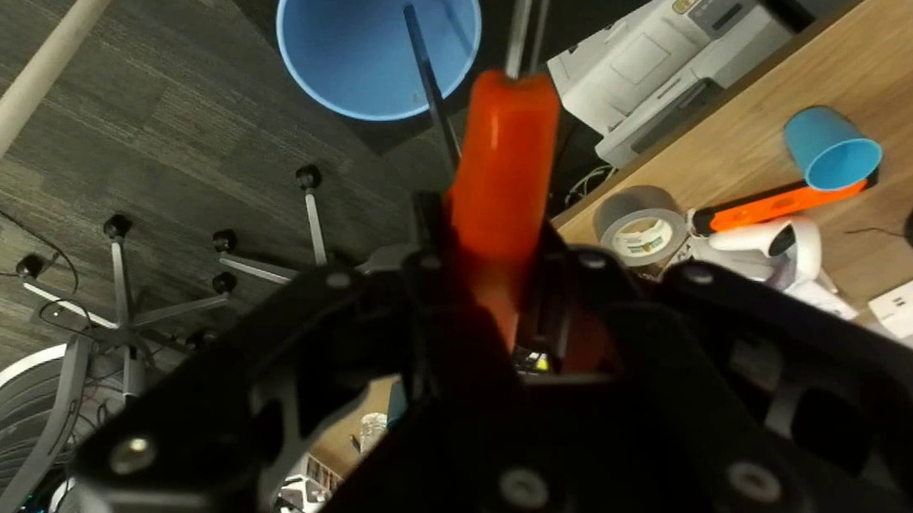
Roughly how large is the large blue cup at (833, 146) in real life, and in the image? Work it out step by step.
Actual size ~ 9.5 cm
Edges: (812, 107), (853, 183)
Size in the image = sqrt((853 - 812)**2 + (183 - 107)**2) = 86 px
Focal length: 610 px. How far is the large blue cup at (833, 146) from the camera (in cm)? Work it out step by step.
Depth = focal length * actual size / size in the image = 610 * 9.5 / 86 = 67.4 cm
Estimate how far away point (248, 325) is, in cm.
10.5
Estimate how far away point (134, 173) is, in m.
1.537
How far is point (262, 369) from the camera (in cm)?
9.4
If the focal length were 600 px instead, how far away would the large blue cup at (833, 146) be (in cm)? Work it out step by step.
Depth = focal length * actual size / size in the image = 600 * 9.5 / 86 = 66.3 cm
